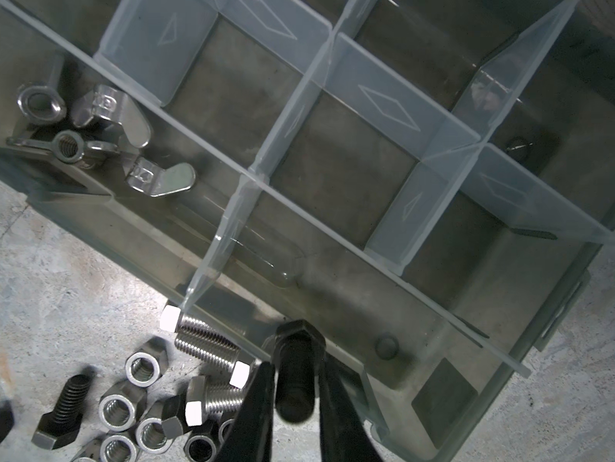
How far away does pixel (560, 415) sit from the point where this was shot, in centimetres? About 18.7 cm
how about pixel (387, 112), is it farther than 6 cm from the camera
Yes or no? Yes
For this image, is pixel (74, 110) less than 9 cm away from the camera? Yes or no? No
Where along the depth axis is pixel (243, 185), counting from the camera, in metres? About 0.102 m
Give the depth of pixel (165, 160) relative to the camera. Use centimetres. About 15.4 cm
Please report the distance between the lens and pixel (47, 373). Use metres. About 0.164 m
